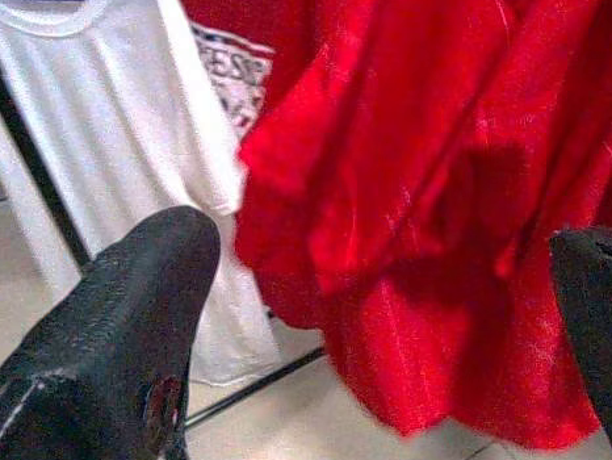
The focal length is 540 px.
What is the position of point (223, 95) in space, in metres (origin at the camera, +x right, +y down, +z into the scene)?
(-0.110, -0.180, 0.707)

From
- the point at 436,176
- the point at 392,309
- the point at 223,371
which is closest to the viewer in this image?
the point at 436,176

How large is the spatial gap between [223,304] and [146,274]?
779 mm

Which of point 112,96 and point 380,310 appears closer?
point 380,310

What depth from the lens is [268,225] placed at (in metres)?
0.347

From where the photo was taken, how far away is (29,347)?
0.065 meters

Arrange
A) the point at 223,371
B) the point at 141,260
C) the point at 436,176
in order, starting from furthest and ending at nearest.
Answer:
1. the point at 223,371
2. the point at 436,176
3. the point at 141,260

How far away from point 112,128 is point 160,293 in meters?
0.616

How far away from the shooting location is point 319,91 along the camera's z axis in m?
0.253

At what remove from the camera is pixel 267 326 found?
0.889 meters

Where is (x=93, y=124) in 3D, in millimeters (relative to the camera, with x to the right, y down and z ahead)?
(-255, -127, 644)

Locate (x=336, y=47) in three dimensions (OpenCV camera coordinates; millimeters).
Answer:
(14, -84, 239)

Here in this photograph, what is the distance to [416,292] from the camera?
343mm

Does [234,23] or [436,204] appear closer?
[436,204]

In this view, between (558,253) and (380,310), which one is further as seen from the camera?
(380,310)

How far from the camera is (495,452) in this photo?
2.871 feet

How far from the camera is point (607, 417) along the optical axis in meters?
0.083

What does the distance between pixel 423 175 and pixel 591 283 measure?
0.170 m

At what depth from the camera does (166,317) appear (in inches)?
3.01

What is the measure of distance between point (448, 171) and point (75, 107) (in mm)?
526

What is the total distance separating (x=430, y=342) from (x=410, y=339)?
0.017 metres

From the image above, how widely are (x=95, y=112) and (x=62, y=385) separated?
0.631 m

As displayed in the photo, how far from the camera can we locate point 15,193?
2.285 feet
